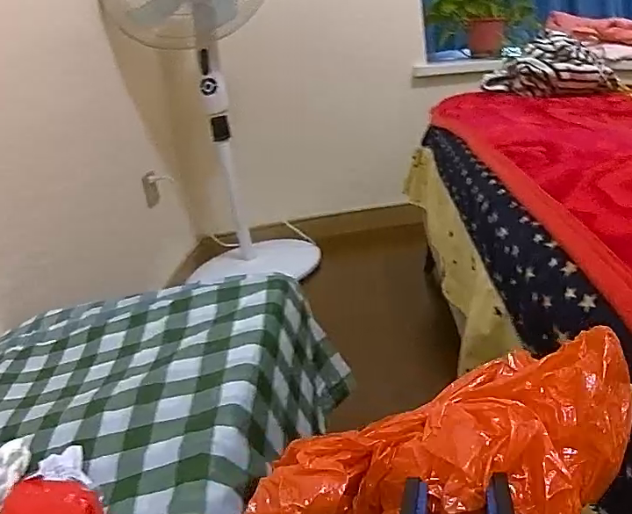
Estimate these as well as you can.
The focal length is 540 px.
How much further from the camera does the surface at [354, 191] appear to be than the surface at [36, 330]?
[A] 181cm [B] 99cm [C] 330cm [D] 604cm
B

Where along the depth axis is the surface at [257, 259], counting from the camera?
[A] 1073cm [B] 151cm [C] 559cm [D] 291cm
B

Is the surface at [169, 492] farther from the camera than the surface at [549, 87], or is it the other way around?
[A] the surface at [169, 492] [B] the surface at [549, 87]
B

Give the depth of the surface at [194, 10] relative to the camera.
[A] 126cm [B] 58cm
A

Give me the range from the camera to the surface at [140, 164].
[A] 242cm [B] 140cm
B

